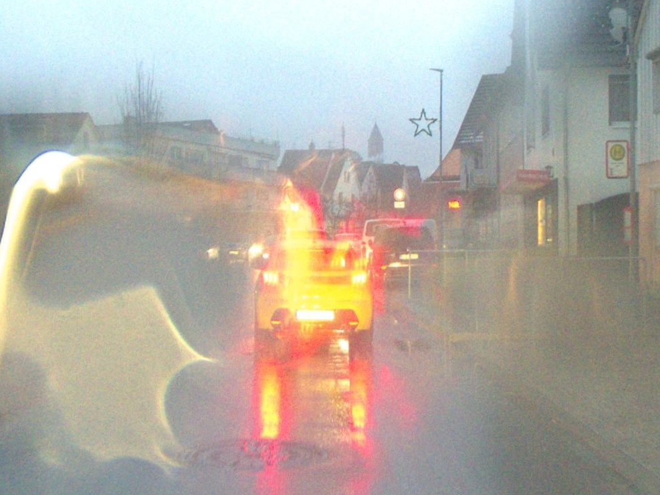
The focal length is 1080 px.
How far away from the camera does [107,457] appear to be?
300 inches

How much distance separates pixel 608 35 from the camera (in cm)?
2355

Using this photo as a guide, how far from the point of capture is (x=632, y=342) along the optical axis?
48.0 ft

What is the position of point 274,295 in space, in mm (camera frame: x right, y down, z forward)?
(-759, 618, 14772)

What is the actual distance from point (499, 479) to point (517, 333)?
8669 mm

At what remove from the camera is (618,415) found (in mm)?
9245

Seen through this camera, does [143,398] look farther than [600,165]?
No

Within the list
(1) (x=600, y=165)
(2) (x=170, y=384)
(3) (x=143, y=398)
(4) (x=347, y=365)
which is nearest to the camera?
(3) (x=143, y=398)

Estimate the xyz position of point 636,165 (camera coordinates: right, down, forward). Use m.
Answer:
(6.57, -1.67, 22.98)

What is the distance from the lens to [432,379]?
37.9 ft

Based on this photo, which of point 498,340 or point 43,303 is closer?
point 498,340

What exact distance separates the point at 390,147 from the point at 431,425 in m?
49.6

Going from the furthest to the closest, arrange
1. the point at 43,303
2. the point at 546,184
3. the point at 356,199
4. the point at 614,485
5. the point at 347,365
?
1. the point at 356,199
2. the point at 546,184
3. the point at 43,303
4. the point at 347,365
5. the point at 614,485

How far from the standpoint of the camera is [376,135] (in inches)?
2294

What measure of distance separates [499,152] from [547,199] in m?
16.8

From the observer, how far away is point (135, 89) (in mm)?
44038

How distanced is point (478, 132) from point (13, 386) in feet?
159

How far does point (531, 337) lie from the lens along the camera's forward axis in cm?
1557

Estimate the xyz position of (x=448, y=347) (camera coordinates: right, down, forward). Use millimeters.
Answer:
(1719, 1377, 15644)

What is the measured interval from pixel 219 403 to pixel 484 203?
4936 centimetres

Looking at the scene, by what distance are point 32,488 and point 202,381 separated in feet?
15.7

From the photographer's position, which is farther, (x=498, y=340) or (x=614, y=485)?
(x=498, y=340)

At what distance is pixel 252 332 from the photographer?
574 inches
